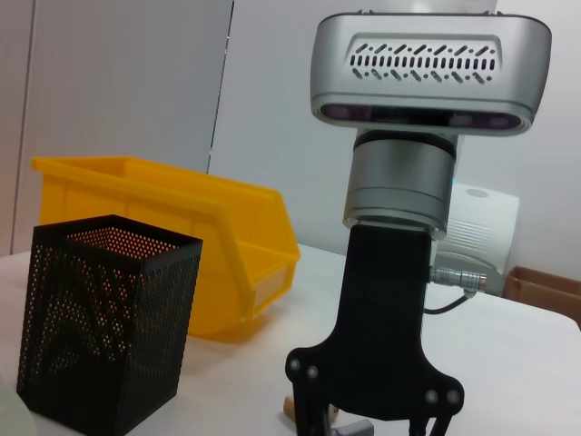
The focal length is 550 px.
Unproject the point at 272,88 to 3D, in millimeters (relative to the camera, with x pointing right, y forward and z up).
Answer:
(-19, 913, 218)

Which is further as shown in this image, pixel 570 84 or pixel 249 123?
pixel 570 84

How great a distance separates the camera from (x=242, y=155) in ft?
3.098

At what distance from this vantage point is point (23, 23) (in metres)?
0.546

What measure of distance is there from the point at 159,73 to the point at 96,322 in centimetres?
53.5

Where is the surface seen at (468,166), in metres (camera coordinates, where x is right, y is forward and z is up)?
(0.947, 2.854, 0.277)

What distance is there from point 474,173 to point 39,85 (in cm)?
258.4

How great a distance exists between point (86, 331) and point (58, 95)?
1.260 ft

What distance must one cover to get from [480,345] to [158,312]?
39.5 cm

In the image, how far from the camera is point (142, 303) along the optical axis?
30.6 cm

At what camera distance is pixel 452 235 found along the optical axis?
9.135ft

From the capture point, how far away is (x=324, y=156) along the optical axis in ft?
2.964

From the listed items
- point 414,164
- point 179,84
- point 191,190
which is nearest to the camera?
point 414,164

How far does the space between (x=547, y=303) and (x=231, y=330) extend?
2.335 meters

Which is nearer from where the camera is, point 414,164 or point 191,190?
point 414,164

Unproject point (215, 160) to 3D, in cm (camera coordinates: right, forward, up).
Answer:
(-11.9, 96.0, 10.5)

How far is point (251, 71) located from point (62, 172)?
506mm

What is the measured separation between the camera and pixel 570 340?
66.1 cm

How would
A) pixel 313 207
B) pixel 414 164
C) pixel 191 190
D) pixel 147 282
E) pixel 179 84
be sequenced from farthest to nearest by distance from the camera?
pixel 313 207 > pixel 179 84 > pixel 191 190 > pixel 147 282 > pixel 414 164

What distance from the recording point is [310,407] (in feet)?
0.813

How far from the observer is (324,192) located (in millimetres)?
912

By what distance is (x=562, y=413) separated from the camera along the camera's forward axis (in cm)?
46.7

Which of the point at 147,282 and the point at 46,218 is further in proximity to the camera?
the point at 46,218
